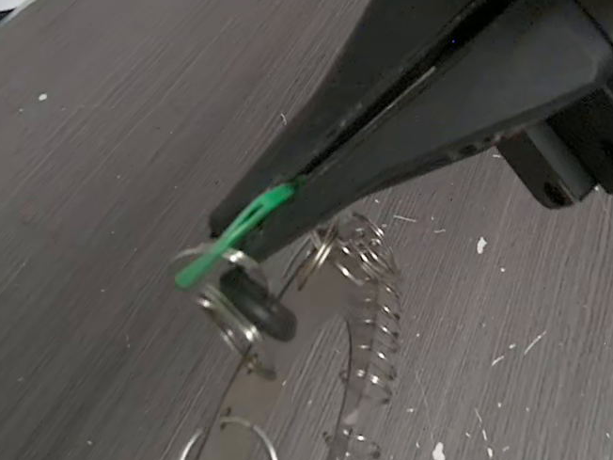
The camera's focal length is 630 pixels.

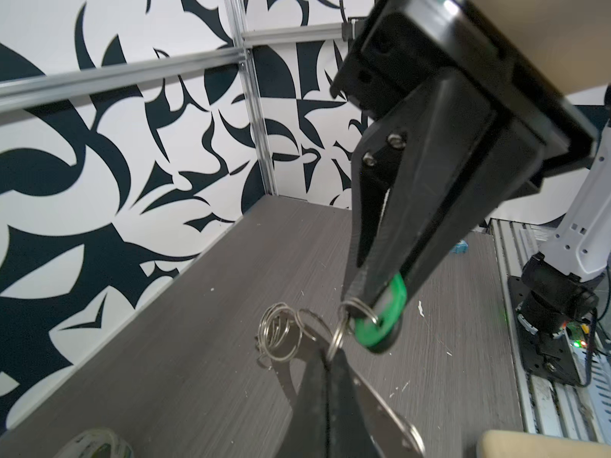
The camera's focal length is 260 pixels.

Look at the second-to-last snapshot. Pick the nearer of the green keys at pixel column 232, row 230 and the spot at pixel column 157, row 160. The green keys at pixel column 232, row 230
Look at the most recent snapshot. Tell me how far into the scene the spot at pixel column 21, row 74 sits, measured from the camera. 0.399 meters
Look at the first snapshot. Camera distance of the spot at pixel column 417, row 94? 0.114 meters
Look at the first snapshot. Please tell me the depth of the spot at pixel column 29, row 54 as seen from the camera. 0.598 meters
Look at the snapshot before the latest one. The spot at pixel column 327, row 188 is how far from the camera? 0.119 meters
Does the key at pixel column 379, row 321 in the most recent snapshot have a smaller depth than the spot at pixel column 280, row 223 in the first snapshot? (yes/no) Yes
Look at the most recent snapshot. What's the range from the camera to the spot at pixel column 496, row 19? 0.075 meters
